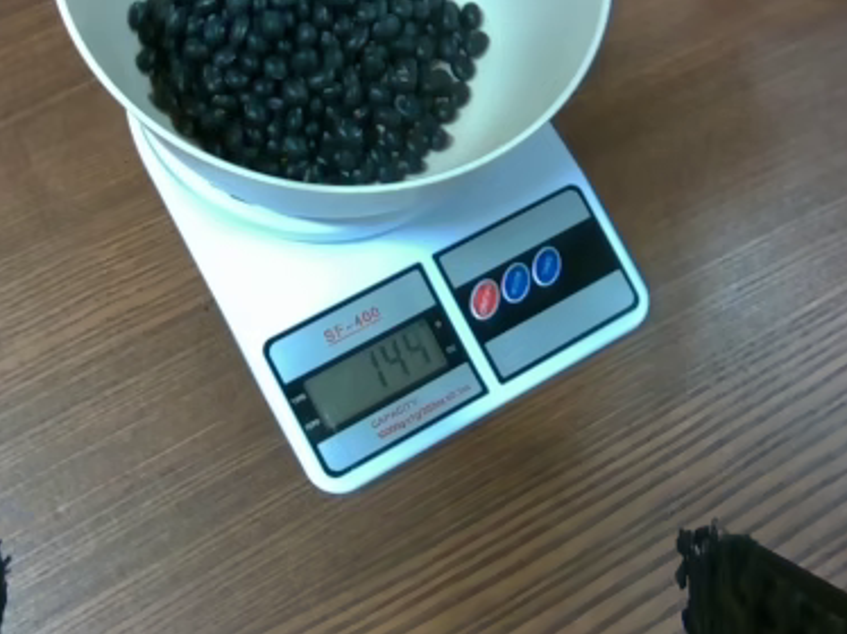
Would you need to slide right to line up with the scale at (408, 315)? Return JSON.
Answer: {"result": true}
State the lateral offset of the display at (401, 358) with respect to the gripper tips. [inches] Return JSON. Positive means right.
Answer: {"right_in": 0.6}
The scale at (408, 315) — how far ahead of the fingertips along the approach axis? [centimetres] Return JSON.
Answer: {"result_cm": 17.6}
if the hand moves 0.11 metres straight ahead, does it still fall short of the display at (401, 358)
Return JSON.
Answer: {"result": true}
